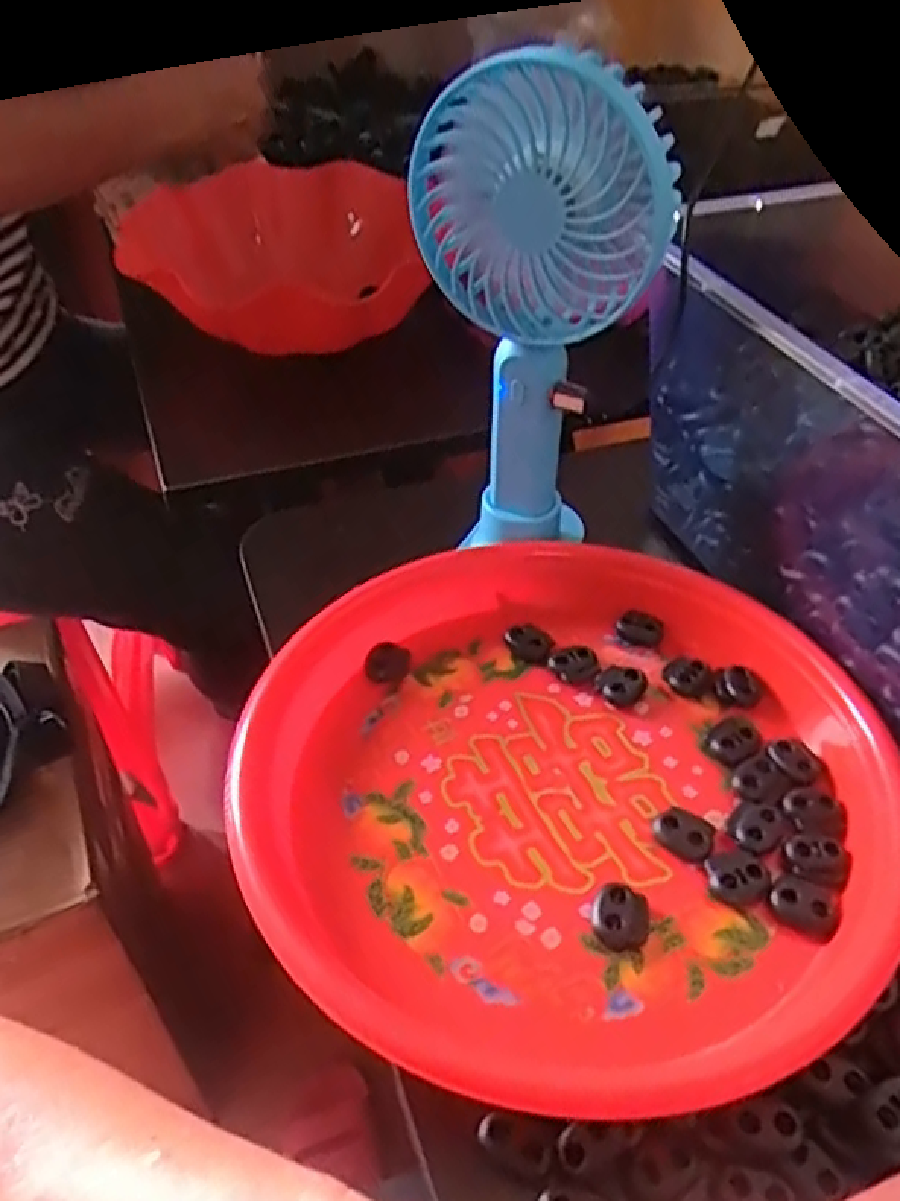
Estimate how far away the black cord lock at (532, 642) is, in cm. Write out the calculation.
Opposite edges: (505, 644), (555, 644)
Physical span ≈ 2.2 cm
Span in pixels = 555 − 505 = 50 px
Focal length ≈ 880 px
Distance from the camera = focal length × physical span ÷ span in pixels = 880 × 2.2 ÷ 50 = 38.7 cm
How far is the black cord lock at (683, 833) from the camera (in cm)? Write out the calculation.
Opposite edges: (656, 817), (712, 853)
Physical span ≈ 2.4 cm
Span in pixels = √((712 − 656)² + (853 − 817)²) = 67 px
Distance from the camera = focal length × physical span ÷ span in pixels = 880 × 2.4 ÷ 67 = 31.5 cm
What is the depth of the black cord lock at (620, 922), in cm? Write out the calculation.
Opposite edges: (620, 883), (620, 953)
Physical span ≈ 2.4 cm
Span in pixels = 953 − 883 = 70 px
Distance from the camera = focal length × physical span ÷ span in pixels = 880 × 2.4 ÷ 70 = 30.2 cm
